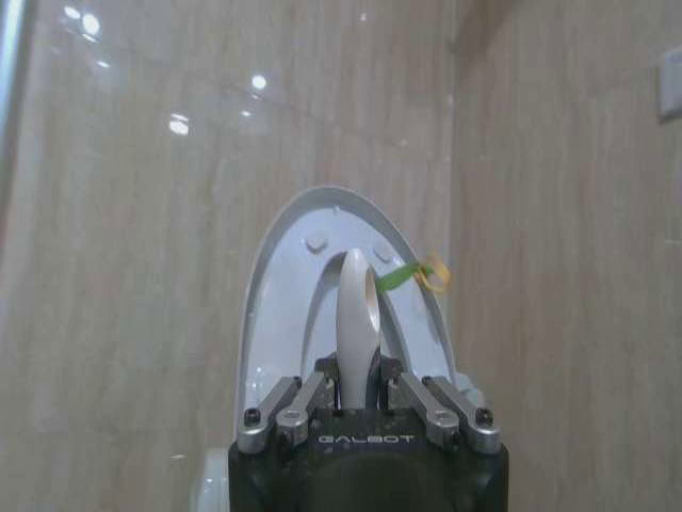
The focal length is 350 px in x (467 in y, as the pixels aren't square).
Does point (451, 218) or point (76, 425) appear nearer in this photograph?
point (76, 425)

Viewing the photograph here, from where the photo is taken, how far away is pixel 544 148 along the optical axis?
85.6cm

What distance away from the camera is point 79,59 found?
0.732 metres

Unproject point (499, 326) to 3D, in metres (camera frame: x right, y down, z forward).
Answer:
(0.411, 0.136, 0.909)

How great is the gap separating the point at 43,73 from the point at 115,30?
0.511 ft

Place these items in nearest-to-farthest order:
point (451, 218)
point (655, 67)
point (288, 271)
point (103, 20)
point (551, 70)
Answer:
1. point (288, 271)
2. point (655, 67)
3. point (103, 20)
4. point (551, 70)
5. point (451, 218)

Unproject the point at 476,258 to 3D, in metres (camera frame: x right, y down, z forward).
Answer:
(0.390, 0.001, 1.011)

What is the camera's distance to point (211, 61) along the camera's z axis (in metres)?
0.846

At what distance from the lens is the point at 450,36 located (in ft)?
3.899

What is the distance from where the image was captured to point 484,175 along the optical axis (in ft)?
3.365

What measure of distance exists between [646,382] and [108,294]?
1029 mm

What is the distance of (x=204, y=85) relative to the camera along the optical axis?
32.83 inches

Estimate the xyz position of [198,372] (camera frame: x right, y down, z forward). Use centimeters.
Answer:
(-31.5, 18.7, 75.1)

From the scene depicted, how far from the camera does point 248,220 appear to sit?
0.842m

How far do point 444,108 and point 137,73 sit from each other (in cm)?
87.1

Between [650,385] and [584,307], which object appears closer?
[650,385]

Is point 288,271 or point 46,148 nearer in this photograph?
point 288,271

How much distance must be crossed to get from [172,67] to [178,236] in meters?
0.301

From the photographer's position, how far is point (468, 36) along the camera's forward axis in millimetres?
1161

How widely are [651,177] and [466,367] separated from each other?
0.545 metres

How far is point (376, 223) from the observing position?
2.304 ft

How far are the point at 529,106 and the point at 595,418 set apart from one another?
1.930 ft

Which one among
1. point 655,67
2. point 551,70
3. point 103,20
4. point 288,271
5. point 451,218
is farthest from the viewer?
point 451,218
